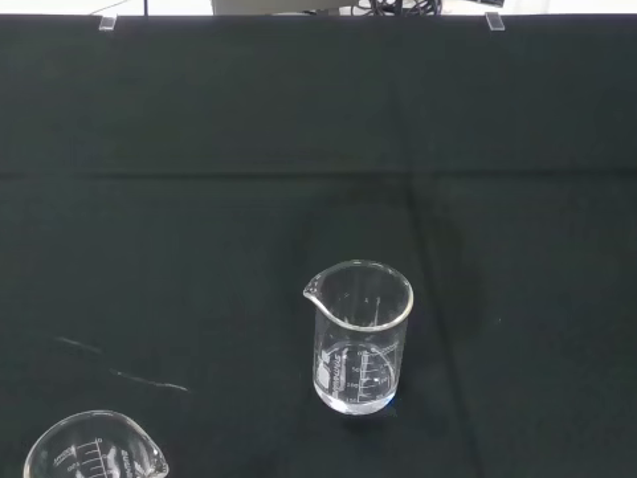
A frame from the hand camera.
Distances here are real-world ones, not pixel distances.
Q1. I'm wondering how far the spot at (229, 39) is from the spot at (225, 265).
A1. about 39.7 centimetres

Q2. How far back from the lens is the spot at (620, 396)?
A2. about 62.0 centimetres

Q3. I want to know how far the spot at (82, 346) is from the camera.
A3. about 63.3 centimetres

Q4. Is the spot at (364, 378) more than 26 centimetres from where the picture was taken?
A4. yes

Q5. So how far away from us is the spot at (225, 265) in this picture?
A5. about 70.4 centimetres

